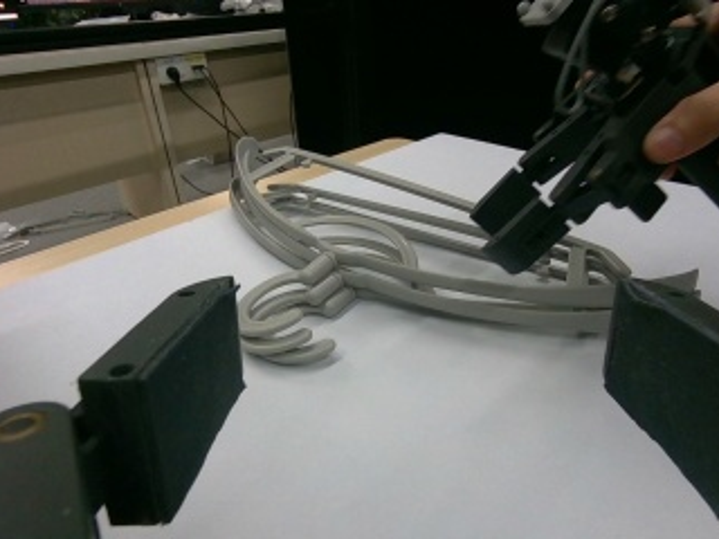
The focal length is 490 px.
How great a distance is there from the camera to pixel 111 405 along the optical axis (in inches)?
2.62

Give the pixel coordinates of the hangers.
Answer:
(380, 263)

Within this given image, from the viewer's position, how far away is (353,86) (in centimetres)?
145.3

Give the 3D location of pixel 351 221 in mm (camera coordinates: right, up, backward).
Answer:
(-7, 44, -447)

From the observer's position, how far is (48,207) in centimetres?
229.8

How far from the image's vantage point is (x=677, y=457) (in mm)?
78

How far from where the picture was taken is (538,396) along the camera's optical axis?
0.265 m

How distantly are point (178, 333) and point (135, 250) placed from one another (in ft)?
1.319

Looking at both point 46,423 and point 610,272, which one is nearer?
point 46,423

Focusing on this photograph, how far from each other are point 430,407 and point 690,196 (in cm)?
39.9

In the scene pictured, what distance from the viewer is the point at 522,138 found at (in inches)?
44.79

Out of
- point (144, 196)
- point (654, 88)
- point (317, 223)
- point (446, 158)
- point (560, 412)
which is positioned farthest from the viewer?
point (144, 196)

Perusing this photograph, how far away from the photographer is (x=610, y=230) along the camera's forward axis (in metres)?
0.427

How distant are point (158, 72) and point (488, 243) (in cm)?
158.8

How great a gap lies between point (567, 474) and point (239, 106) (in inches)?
69.60

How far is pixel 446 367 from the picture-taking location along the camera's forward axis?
0.290m

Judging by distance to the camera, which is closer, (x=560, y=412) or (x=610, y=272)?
(x=560, y=412)

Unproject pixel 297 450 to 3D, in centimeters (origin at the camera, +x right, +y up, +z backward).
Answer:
(-3.0, -9.0, -24.4)
